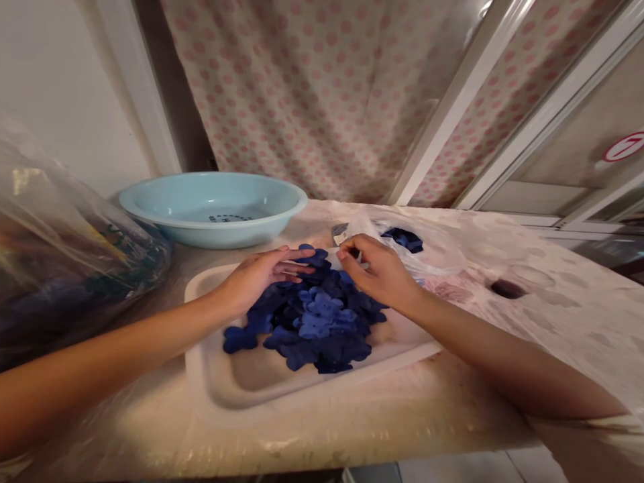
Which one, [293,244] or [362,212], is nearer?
[362,212]

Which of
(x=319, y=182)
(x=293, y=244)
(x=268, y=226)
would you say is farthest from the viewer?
(x=319, y=182)

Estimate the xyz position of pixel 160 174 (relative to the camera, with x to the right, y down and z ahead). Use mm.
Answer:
(-491, -269, 599)

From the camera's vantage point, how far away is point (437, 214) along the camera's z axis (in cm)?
75.7

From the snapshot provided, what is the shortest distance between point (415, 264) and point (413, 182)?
1.709 ft

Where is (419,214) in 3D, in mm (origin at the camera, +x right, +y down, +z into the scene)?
(329, -120, 746)

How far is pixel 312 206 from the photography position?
0.683 metres

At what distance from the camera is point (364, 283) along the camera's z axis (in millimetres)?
230

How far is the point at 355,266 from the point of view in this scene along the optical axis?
23.6cm

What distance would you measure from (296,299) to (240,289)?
0.370 ft

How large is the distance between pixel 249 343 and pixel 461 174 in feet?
3.433

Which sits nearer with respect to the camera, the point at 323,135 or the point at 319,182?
the point at 323,135

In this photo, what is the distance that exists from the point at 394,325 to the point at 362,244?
0.619ft

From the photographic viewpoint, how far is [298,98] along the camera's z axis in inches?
23.73

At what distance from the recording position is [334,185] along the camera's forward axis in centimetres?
86.3

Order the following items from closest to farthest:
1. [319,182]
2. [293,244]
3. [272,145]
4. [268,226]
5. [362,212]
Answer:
1. [362,212]
2. [268,226]
3. [293,244]
4. [272,145]
5. [319,182]

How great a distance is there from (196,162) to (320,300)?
0.794 m

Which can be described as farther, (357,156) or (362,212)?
(357,156)

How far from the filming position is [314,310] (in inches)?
10.37

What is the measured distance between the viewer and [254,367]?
235 millimetres

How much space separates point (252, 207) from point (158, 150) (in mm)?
344

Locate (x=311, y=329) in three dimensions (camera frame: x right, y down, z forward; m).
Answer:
(-0.014, 0.144, 0.258)

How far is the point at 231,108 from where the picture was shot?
23.32 inches
